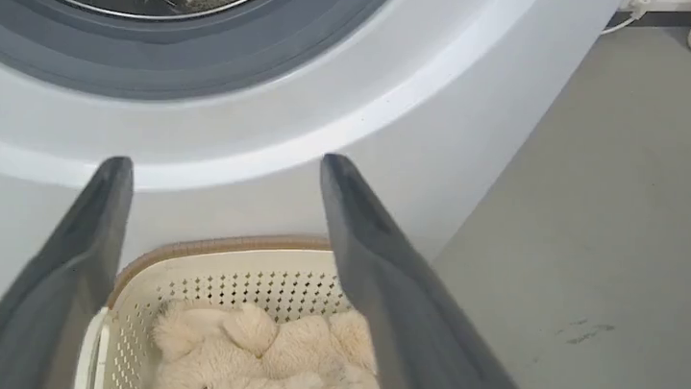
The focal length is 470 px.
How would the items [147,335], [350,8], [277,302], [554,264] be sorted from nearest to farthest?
1. [350,8]
2. [147,335]
3. [277,302]
4. [554,264]

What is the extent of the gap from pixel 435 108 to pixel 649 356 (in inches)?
19.44

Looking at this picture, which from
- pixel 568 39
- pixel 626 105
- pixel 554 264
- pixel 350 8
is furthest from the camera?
pixel 626 105

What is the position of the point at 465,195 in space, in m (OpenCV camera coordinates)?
(0.112, 0.000, 0.494)

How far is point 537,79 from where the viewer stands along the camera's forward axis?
1.294 feet

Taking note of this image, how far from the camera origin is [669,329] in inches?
27.67

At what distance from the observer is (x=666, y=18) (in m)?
1.20

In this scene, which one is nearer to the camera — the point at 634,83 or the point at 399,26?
the point at 399,26

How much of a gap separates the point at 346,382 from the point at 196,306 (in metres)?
0.16

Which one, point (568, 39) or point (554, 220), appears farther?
point (554, 220)

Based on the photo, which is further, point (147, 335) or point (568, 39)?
point (147, 335)

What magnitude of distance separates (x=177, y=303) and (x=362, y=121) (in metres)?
0.25

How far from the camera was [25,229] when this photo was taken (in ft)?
1.20

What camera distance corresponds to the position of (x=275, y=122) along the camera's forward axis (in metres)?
0.37

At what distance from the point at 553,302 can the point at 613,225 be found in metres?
0.19

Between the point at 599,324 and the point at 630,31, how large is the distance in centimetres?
79.8

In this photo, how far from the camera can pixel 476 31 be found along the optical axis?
355mm

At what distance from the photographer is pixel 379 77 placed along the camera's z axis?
14.43 inches

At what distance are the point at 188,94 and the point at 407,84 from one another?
167mm

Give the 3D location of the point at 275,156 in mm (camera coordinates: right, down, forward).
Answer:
(-59, -33, 388)

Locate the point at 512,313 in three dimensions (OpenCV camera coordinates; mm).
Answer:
(206, 150, 663)

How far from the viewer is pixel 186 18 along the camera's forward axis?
35.9cm

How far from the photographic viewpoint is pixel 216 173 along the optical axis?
1.245 ft
